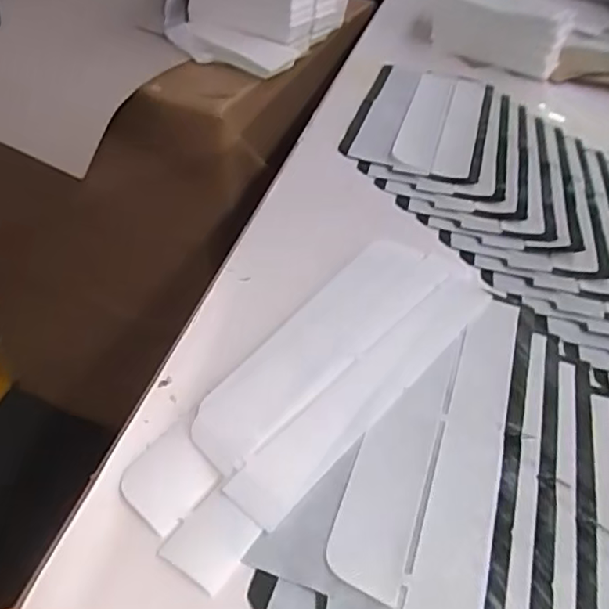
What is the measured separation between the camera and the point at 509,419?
335 millimetres

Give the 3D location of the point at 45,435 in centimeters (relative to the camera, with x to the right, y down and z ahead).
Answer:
(-47.6, 24.1, 112.6)

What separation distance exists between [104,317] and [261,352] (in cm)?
66.4

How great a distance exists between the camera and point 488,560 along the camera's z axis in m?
0.276

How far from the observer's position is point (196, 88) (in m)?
0.660

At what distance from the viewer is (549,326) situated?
1.329 feet

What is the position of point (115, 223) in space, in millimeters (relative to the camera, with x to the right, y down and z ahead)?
(-257, -110, 835)

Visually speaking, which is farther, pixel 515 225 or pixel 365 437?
pixel 515 225

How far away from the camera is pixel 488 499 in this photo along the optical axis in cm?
29.8

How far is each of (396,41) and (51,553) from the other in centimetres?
70.8

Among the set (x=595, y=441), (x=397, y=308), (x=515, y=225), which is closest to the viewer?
(x=595, y=441)

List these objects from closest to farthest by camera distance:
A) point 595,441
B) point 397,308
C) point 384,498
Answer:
point 384,498 → point 595,441 → point 397,308

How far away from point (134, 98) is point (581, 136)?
459 mm

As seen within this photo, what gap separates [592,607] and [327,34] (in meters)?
0.692

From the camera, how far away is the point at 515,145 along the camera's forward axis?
1.819 ft

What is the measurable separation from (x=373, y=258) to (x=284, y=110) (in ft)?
1.330

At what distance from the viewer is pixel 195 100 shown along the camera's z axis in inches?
25.11

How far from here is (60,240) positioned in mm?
915

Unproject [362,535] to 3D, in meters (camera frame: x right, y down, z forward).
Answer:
(0.026, 0.106, 0.281)

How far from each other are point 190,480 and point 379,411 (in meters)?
0.106

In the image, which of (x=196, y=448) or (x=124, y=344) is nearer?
(x=196, y=448)

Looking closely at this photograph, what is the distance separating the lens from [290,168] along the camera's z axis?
511 millimetres

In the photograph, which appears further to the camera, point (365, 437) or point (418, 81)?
point (418, 81)
